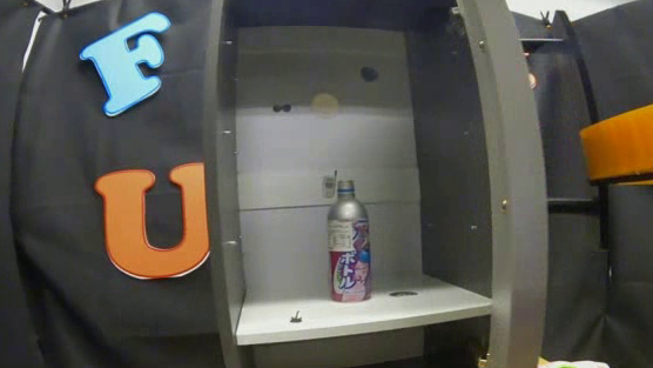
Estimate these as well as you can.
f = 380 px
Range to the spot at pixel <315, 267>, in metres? 0.653 metres
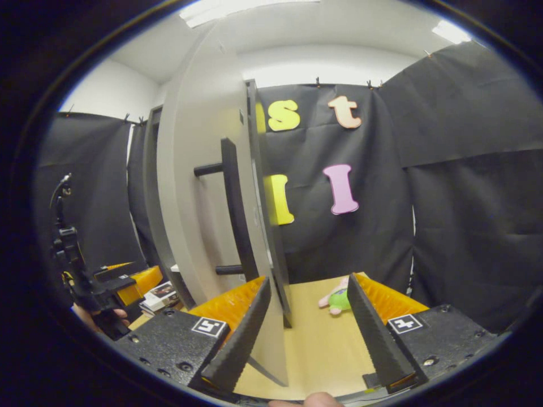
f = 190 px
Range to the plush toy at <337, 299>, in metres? 0.426 metres
